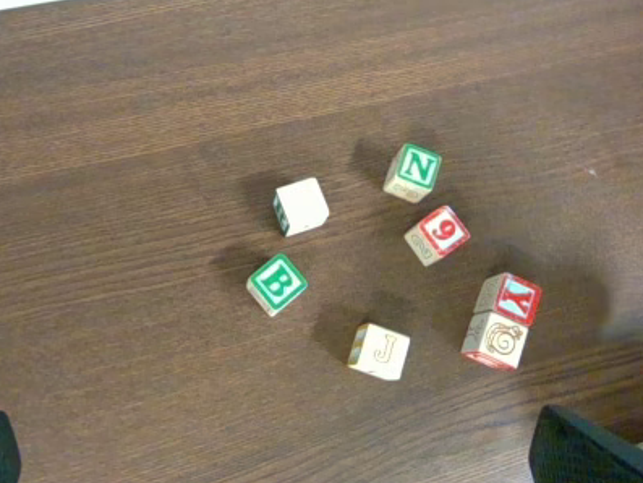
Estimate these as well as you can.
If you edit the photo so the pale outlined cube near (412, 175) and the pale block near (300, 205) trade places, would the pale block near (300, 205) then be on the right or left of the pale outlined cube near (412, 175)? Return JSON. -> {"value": "right"}
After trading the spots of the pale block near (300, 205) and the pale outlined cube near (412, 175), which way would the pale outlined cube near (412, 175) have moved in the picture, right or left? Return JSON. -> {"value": "left"}
